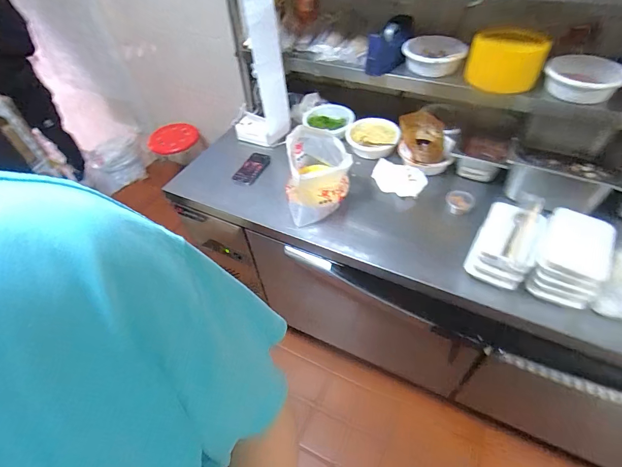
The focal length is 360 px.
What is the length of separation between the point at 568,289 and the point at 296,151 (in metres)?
0.743

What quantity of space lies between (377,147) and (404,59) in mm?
257

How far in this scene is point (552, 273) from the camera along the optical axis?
2.327ft

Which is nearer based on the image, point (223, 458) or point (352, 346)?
point (223, 458)

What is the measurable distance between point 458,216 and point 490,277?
22.7 cm

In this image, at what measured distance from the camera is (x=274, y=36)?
1115 millimetres

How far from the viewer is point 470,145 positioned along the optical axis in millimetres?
1143

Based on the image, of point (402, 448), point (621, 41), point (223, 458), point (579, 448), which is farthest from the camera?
point (402, 448)

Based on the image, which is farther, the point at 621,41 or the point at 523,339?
the point at 621,41

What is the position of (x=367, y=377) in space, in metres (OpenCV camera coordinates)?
(0.239, 0.604, 1.473)

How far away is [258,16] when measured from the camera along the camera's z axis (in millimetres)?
1083

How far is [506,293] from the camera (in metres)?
0.826

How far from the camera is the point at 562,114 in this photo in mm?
919

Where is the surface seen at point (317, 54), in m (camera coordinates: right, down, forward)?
(0.021, -0.577, 1.159)

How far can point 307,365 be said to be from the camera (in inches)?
59.44

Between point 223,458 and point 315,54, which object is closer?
point 223,458

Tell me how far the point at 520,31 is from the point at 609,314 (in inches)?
28.13

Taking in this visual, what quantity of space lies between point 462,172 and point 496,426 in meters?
0.982

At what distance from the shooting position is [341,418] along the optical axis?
4.507ft

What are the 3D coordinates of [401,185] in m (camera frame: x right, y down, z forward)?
(0.277, -0.146, 1.078)

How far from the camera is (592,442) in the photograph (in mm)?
1036

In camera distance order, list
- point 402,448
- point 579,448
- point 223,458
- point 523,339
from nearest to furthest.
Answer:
point 223,458
point 523,339
point 579,448
point 402,448

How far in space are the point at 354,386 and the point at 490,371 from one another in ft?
1.839
